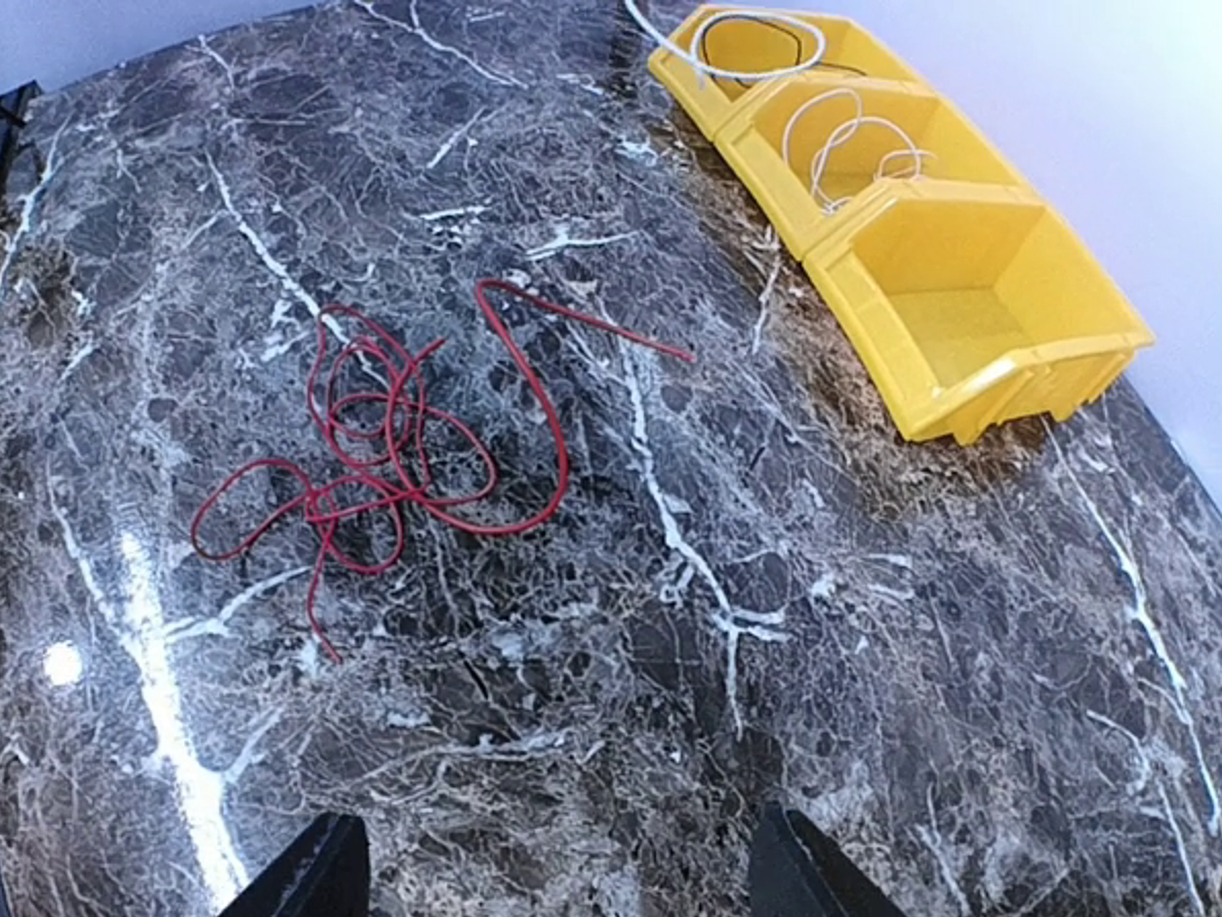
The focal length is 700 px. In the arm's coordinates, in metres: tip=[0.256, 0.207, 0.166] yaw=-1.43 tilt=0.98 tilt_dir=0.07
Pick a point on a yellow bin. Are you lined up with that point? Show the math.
Yellow bin: at (979, 312)
Where the gripper would land if it went straight down: (519, 859)
Gap right in the picture ≈ 0.286 m
Gap up in the picture ≈ 0.293 m
Picture right, in the arm's axes = (cos(yaw), sin(yaw)) = (cos(-1.43), sin(-1.43)) = (0.140, -0.990)
Picture up, in the arm's axes = (-sin(yaw), cos(yaw)) = (0.990, 0.140)
Move = gap right × picture right + gap up × picture up = 0.286 × (0.140, -0.990) + 0.293 × (0.990, 0.140) = (0.330, -0.242) m
New position = tip + move = (0.256, 0.207) + (0.330, -0.242) = (0.586, -0.035) m
Length of the move = √(0.330² + (-0.242)²) = 0.409 m
Lined up (within 0.02 m)? 0.409 ≥ 0.02, so no
